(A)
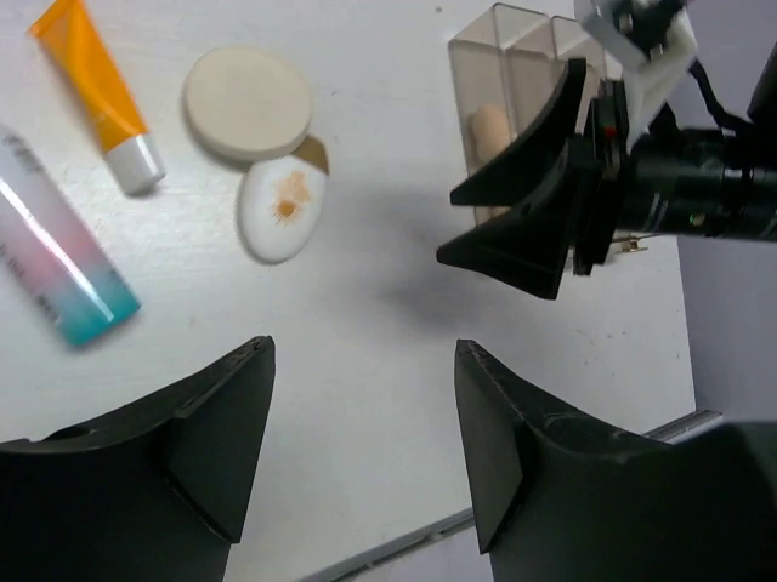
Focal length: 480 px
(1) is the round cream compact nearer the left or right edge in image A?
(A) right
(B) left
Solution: (B)
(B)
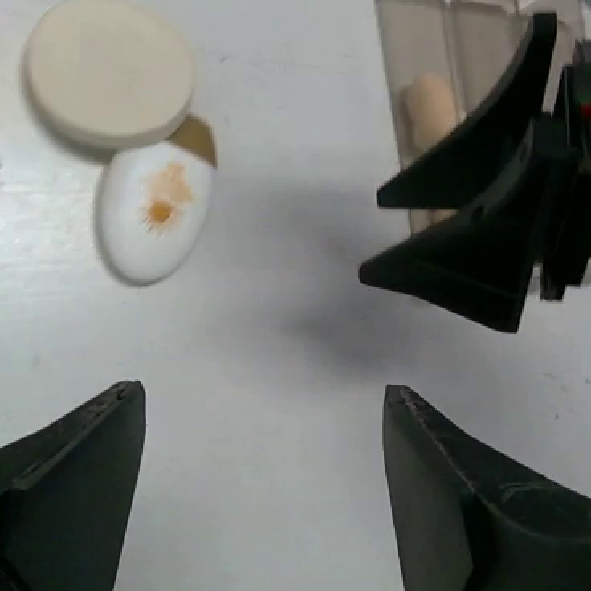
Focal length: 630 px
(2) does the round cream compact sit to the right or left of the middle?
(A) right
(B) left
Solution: (B)
